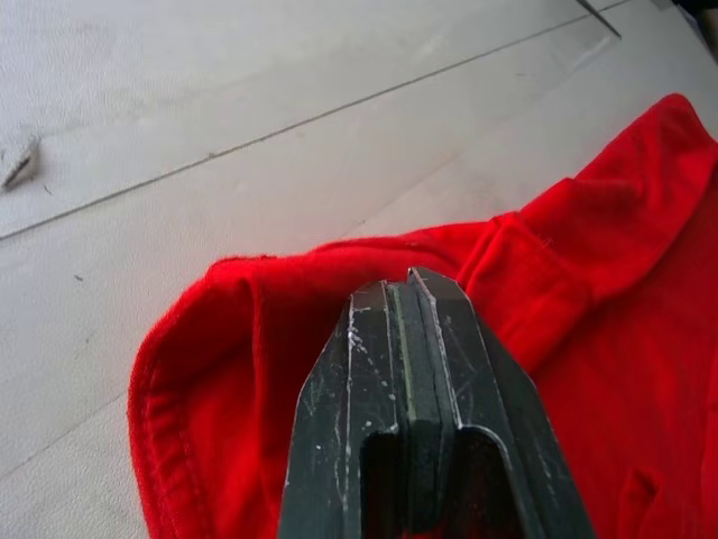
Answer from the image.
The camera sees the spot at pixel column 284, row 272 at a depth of 9 centimetres.
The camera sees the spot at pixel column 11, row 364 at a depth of 9 centimetres.
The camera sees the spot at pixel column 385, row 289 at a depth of 8 centimetres.
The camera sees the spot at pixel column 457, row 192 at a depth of 16 centimetres.
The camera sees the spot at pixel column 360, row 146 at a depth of 16 centimetres.
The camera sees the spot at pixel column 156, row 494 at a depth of 8 centimetres.
